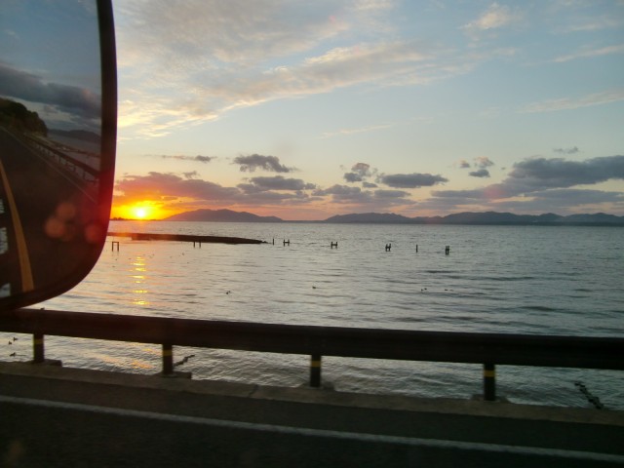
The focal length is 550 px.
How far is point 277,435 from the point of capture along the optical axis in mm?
4879

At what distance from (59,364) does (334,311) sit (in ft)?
72.2

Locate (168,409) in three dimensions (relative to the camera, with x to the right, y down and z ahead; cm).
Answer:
(-147, 179, 558)

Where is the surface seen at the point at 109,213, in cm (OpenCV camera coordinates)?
(-79, -8, 212)

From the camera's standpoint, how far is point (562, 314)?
2977 cm

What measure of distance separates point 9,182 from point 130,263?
221 ft

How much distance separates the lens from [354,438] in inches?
191

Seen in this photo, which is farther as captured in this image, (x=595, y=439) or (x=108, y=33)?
(x=595, y=439)

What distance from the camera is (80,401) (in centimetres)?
582

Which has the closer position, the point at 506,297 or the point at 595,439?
the point at 595,439

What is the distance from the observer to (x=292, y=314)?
90.6 feet

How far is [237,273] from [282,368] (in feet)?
132

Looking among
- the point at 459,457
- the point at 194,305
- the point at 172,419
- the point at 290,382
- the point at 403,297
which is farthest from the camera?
the point at 403,297

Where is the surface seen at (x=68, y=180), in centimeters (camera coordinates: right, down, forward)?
(-91, -20, 205)

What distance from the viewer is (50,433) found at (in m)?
4.82

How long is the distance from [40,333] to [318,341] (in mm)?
3889

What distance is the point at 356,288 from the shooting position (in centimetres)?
4206

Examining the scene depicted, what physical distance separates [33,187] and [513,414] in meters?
5.19

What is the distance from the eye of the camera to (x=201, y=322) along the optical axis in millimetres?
6852

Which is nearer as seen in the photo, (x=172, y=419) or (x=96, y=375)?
(x=172, y=419)

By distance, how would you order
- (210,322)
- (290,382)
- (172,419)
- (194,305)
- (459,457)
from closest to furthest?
1. (459,457)
2. (172,419)
3. (210,322)
4. (290,382)
5. (194,305)

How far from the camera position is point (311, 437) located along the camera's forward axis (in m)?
4.84

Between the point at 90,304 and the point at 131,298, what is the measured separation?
142 inches
